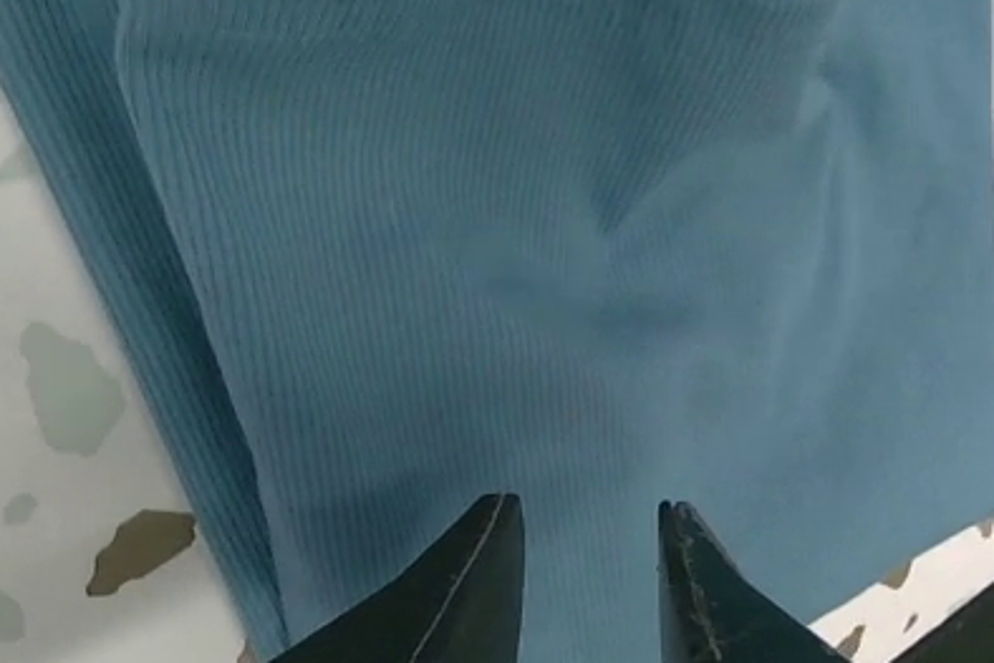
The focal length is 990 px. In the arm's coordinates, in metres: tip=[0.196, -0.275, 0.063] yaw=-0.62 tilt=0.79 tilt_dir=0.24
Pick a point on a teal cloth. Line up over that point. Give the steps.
Teal cloth: at (505, 107)
Where the gripper would land: (490, 449)
Gap right in the picture ≈ 0.005 m
Gap up in the picture ≈ 0.059 m
Picture right, in the arm's axes = (cos(yaw), sin(yaw)) = (cos(-0.62), sin(-0.62)) = (0.814, -0.581)
Picture up, in the arm's axes = (-sin(yaw), cos(yaw)) = (0.581, 0.814)
Move = gap right × picture right + gap up × picture up = 0.005 × (0.814, -0.581) + 0.059 × (0.581, 0.814) = (0.038, 0.045) m
Goal = tip + move = (0.196, -0.275) + (0.038, 0.045) = (0.234, -0.230) m
Length of the move = √(0.038² + 0.045²) = 0.059 m
Lined up before moving (within 0.02 m)? 0.059 ≥ 0.02, so no
